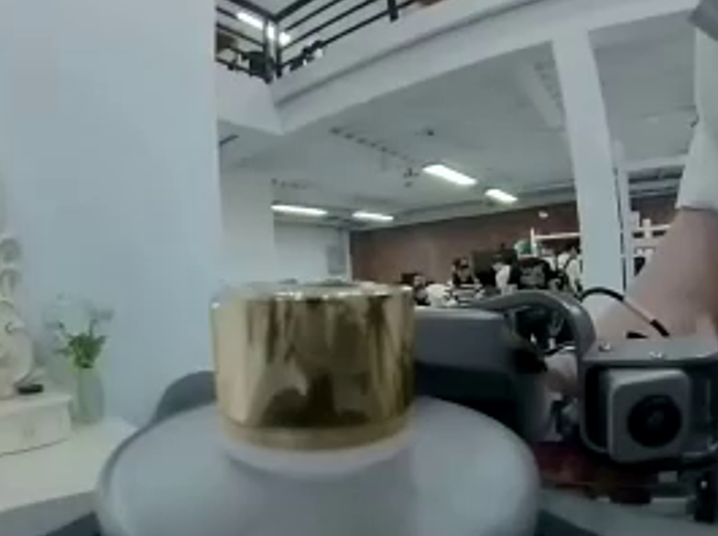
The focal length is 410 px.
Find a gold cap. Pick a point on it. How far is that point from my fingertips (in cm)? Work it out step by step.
Where the fingertips would meet: pixel (344, 476), depth ~ 11.0 cm
Gold cap: pixel (312, 361), depth ~ 7.8 cm
Ahead = object depth - fingertip depth = 7.8 - 11.0 = -3.2 cm
Right of the fingertips ~ -0.9 cm
Down from the fingertips ~ -3.9 cm
Straight-line distance = sqrt(ahead**2 + right**2 + down**2) = sqrt((-3.2)**2 + (-0.9)**2 + (-3.9)**2) = 5.1 cm
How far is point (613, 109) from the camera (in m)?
2.926
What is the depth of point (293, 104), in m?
3.491
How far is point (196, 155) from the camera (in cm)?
118.2
